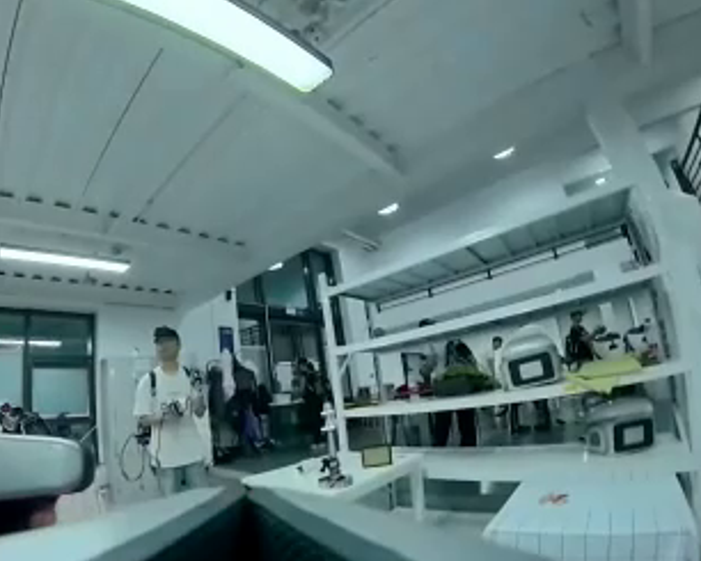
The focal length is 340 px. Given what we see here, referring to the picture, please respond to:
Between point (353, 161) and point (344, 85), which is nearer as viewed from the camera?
point (344, 85)

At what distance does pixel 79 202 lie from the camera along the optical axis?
86.01 inches

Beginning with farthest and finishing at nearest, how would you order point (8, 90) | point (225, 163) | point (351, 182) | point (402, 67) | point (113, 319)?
point (113, 319), point (351, 182), point (225, 163), point (402, 67), point (8, 90)

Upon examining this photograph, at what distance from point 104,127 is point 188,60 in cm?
69.5

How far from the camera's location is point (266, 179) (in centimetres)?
266.7

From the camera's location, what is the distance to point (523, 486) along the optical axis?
4.298 feet

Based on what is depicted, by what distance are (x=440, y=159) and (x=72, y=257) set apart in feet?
10.230

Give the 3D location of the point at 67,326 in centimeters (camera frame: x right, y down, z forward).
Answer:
(-357.6, 52.2, 343.8)

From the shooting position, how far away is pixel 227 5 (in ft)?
3.512

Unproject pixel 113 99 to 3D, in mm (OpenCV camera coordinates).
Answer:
(-1242, -1066, 1539)

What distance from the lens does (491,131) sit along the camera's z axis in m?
2.487

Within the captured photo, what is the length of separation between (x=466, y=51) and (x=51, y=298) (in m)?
4.754

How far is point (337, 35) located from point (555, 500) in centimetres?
227.7

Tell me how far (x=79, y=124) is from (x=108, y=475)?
11.792 ft

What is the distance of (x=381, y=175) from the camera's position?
2.895 meters

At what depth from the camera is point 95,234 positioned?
2324 millimetres

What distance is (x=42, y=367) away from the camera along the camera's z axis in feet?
9.926

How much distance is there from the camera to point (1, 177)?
160.6cm

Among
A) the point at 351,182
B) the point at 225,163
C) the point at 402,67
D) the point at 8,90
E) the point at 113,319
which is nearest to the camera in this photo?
the point at 8,90

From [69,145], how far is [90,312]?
291.0 cm

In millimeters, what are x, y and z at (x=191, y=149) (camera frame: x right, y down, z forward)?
(-1032, -919, 2129)

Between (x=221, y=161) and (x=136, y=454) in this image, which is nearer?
(x=221, y=161)
